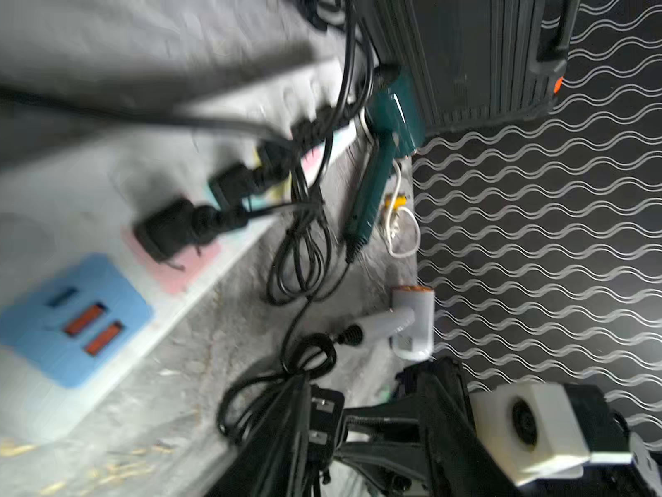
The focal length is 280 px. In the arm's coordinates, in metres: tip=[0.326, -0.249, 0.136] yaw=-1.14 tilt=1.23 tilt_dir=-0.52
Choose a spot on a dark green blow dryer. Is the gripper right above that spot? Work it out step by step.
Dark green blow dryer: pixel (392, 112)
Going straight down, the gripper lands at: (146, 350)
Gap right in the picture ~ 0.246 m
Gap up in the picture ~ 0.233 m
Picture right, in the arm's axes = (cos(yaw), sin(yaw)) = (cos(-1.14), sin(-1.14)) = (0.418, -0.909)
Picture up, in the arm's axes = (-sin(yaw), cos(yaw)) = (0.909, 0.418)
Move = gap right * picture right + gap up * picture up = 0.246 * (0.418, -0.909) + 0.233 * (0.909, 0.418) = (0.315, -0.126) m
New position = tip + move = (0.326, -0.249) + (0.315, -0.126) = (0.641, -0.375) m
Length of the move = sqrt(0.315**2 + (-0.126)**2) = 0.339 m
Lined up (within 0.02 m)? 0.339 >= 0.02, so no
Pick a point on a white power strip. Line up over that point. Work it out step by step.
White power strip: pixel (58, 209)
Going straight down, the gripper lands at: (146, 350)
Gap right in the picture ~ -0.049 m
Gap up in the picture ~ 0.059 m
Picture right, in the arm's axes = (cos(yaw), sin(yaw)) = (cos(-1.14), sin(-1.14)) = (0.418, -0.909)
Picture up, in the arm's axes = (-sin(yaw), cos(yaw)) = (0.909, 0.418)
Move = gap right * picture right + gap up * picture up = -0.049 * (0.418, -0.909) + 0.059 * (0.909, 0.418) = (0.033, 0.069) m
New position = tip + move = (0.326, -0.249) + (0.033, 0.069) = (0.359, -0.180) m
Length of the move = sqrt(0.033**2 + 0.069**2) = 0.076 m
Lined up to begin with (within 0.02 m)? 0.076 >= 0.02, so no
